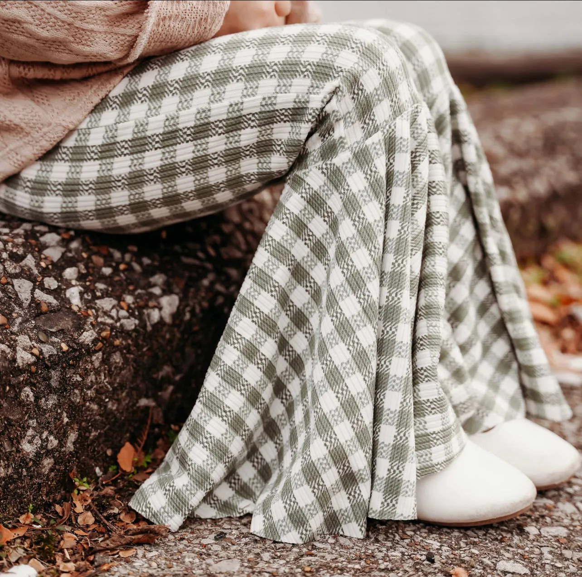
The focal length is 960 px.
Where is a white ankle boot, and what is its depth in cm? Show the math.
Pixel: (473, 491)
Endpoints: (416, 497), (532, 484)
Span in the image = √((532 − 416)² + (497 − 484)²) = 117 px
Physical span ≈ 12.0 cm
Depth = focal length × physical span / span in the image = 960 × 12.0 / 117 = 98.5 cm
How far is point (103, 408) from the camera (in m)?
1.030
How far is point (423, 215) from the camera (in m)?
0.979
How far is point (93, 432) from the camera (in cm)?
102.3
